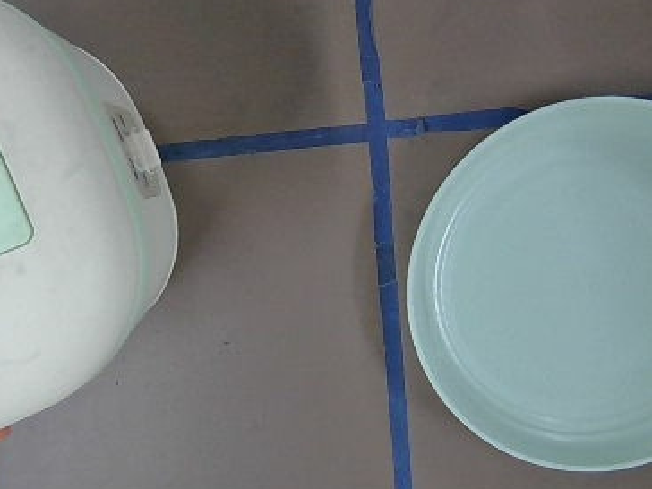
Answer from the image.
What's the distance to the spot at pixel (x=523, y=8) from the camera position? 17.8 inches
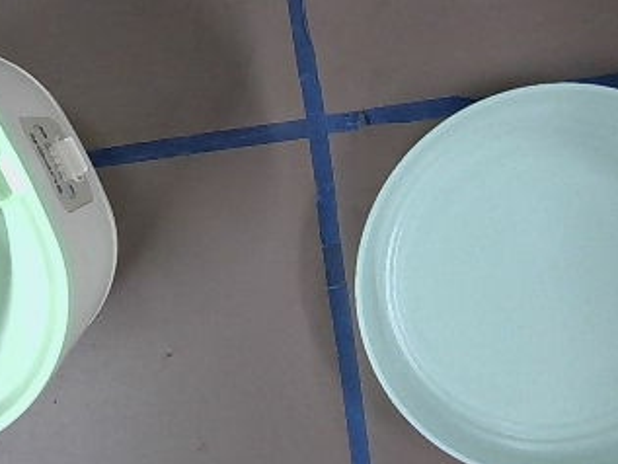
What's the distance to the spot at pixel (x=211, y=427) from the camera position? 19.4 inches
